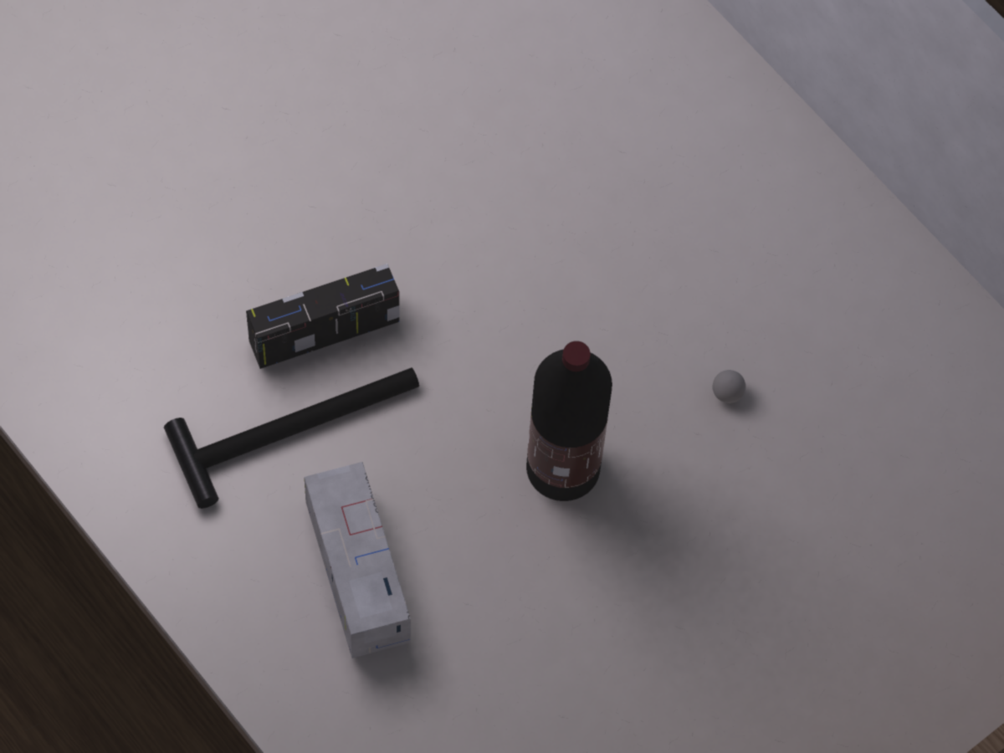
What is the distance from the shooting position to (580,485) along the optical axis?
3.682 meters

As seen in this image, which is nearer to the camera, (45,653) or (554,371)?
(554,371)

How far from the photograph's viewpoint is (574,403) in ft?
11.452

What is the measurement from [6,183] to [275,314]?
0.411 metres

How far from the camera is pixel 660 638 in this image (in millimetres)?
3644

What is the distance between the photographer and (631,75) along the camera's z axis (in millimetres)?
3965

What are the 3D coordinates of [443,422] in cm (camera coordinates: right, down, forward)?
(-6.9, 5.5, 375.3)

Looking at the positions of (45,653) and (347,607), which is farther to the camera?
(45,653)

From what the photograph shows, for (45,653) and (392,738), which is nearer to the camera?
(392,738)

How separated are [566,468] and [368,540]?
242 mm

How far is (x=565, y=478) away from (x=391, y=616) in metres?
0.266

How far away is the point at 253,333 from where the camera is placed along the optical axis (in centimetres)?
372.2

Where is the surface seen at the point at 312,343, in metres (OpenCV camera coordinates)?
(-0.227, -0.040, 3.768)

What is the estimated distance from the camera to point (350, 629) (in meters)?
3.556

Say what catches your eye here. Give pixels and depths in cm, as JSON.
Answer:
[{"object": "hammer", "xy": [273, 431], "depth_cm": 371.4}, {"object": "bottle", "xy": [568, 422], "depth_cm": 351.3}]

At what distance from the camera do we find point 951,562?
12.124 feet

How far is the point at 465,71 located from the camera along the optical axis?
396.1cm

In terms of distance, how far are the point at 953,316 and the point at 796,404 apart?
0.231m
